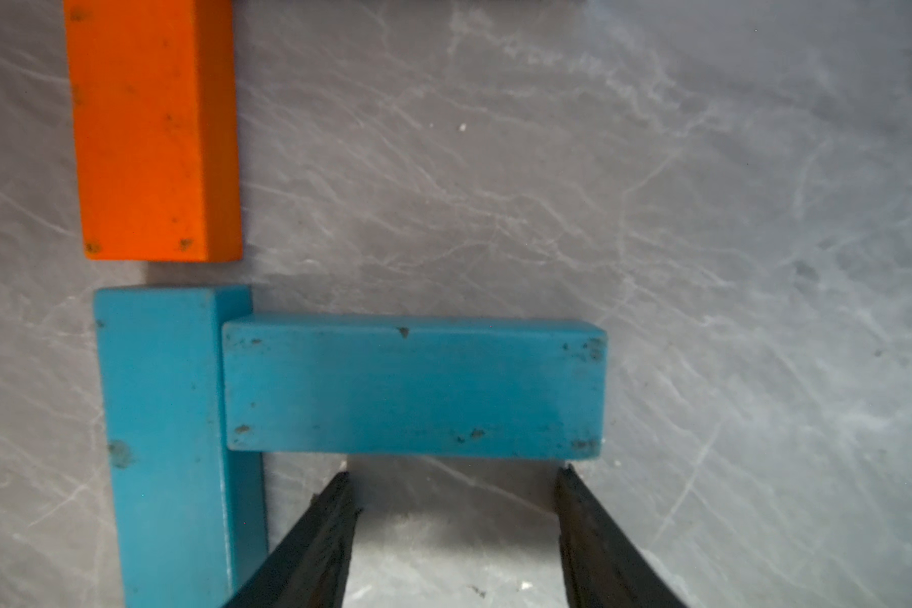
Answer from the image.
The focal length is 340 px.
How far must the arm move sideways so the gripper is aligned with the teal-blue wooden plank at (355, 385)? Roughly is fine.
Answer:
Left 1 inch
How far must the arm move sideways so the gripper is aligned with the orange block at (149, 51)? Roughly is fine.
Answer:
Left 3 inches
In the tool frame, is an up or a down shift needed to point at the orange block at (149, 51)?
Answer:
Up
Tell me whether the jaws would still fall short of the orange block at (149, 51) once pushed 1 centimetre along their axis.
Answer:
Yes
